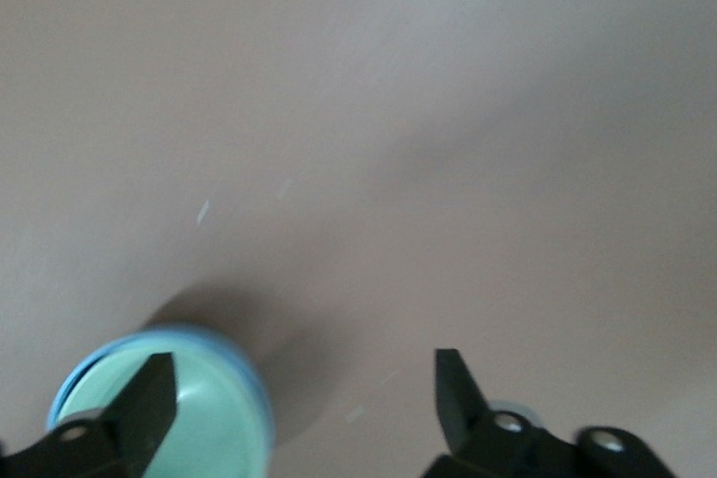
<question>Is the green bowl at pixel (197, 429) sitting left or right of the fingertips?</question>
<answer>left</answer>
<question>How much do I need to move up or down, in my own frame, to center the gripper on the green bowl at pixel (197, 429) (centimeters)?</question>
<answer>down by 11.3</answer>
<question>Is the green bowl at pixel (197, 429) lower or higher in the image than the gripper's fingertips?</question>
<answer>lower</answer>
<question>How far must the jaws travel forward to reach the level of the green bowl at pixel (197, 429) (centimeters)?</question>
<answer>12.9</answer>
